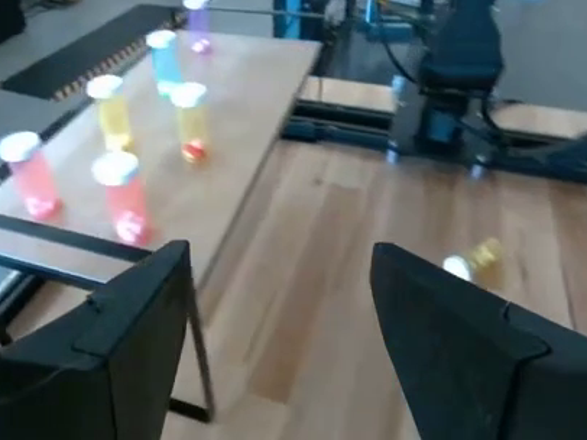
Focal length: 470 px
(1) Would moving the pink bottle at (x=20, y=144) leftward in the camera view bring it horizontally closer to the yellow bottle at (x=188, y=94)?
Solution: no
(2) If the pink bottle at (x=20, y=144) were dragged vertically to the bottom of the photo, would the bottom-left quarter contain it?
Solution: yes
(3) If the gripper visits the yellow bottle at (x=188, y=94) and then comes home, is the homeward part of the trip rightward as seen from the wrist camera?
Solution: yes
